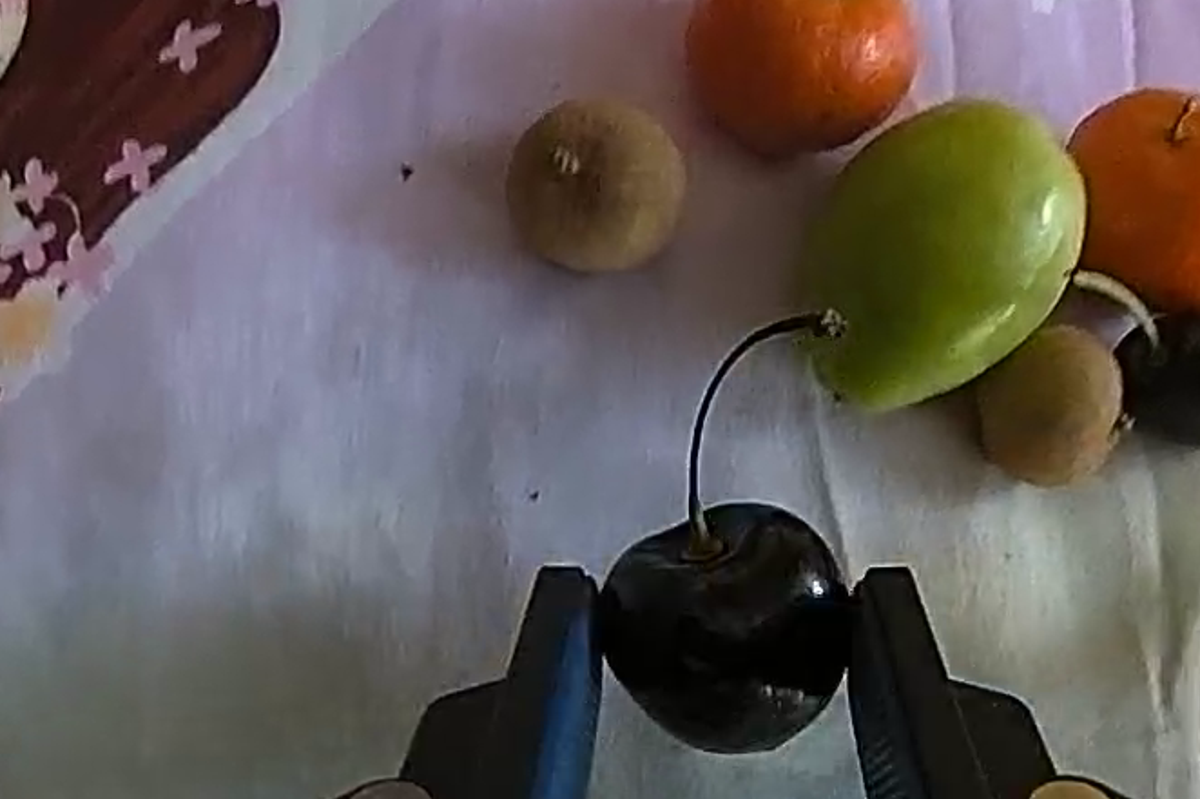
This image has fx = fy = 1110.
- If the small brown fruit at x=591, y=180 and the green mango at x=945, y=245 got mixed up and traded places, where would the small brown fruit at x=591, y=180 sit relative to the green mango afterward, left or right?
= right
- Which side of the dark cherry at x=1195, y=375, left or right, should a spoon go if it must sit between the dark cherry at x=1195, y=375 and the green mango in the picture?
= left
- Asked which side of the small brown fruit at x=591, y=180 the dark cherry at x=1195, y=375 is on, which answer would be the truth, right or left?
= right
